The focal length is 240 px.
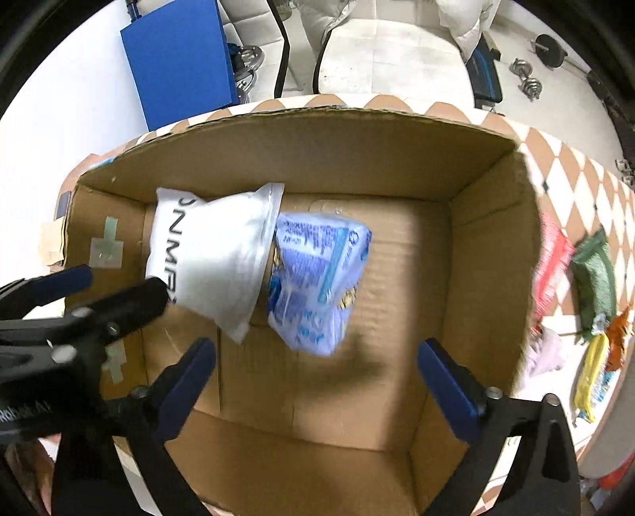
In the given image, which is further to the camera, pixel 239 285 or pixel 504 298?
pixel 239 285

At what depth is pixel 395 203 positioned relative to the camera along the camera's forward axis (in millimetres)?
182

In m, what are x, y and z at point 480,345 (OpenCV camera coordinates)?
(0.097, 0.045, 0.115)

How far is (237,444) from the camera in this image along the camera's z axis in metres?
0.18

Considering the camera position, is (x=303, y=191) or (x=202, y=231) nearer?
(x=202, y=231)

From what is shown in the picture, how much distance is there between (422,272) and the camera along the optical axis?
0.18m

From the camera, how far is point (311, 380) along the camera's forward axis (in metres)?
0.20

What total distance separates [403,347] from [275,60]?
0.77 meters

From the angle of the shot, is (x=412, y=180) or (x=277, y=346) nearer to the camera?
(x=412, y=180)

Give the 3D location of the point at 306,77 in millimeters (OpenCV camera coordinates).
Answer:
(-34, -725, 719)

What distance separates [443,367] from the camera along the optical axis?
0.265 feet

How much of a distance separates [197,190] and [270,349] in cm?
15.6

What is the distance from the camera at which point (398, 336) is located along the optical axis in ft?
0.61

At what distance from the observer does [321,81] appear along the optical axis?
19.26 inches

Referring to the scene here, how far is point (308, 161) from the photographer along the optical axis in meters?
0.14

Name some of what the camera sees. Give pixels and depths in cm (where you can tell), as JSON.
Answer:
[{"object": "checkered cloth", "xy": [563, 170]}, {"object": "blue printed packet", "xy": [317, 278], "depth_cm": 16.4}]

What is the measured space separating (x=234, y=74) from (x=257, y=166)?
65.1 centimetres

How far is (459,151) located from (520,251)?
0.189 ft
